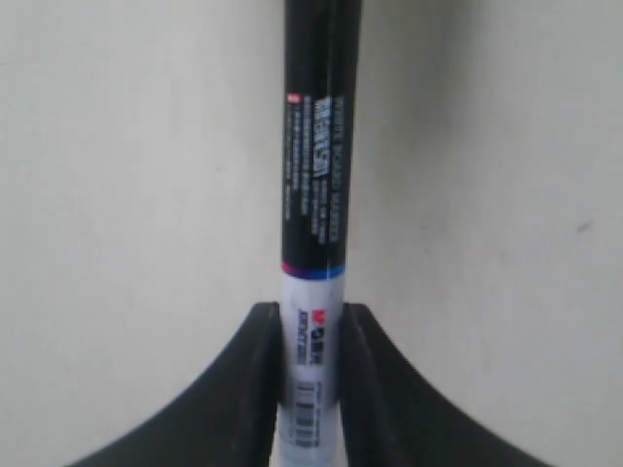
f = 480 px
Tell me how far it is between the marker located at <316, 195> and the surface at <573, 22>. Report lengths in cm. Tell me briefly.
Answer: Somewhere around 7.1 centimetres.
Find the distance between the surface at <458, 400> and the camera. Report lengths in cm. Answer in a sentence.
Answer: It's roughly 14.8 centimetres from the lens.
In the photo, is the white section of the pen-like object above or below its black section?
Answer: Below the black section
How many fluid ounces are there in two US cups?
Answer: There are 16 US fluid ounces in two US cups.
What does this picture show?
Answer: A black and white marker is between two dark gripper fingers, with a plain pale surface behind it.
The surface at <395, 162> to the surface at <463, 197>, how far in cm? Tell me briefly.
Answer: Close to 2.1 centimetres.
